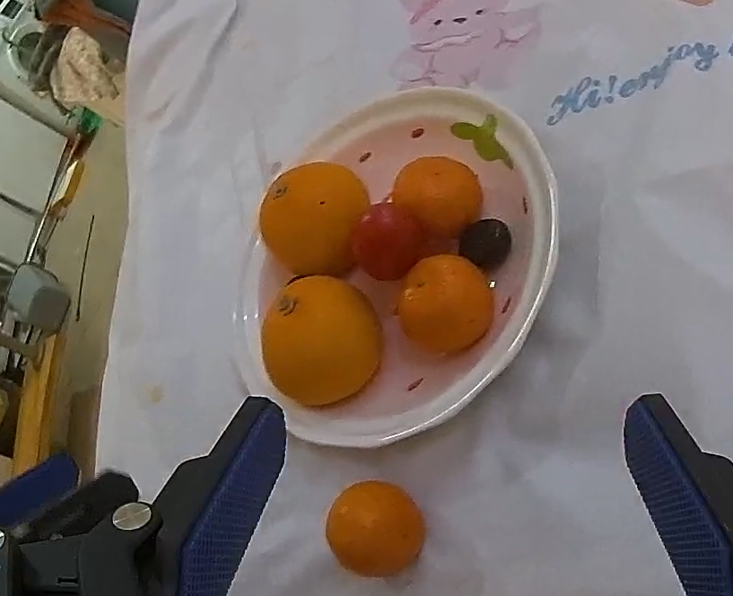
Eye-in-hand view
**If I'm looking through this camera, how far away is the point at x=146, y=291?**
It's about 14.7 inches away.

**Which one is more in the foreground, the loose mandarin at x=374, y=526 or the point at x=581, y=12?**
The loose mandarin at x=374, y=526, I think.

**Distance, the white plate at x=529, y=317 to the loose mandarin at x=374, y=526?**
Estimated: 4.2 inches.

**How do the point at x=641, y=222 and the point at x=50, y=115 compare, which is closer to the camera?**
The point at x=641, y=222 is closer to the camera.

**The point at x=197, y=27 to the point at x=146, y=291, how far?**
Around 11.8 inches, point to point.

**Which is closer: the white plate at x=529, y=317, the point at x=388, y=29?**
Going with the white plate at x=529, y=317.

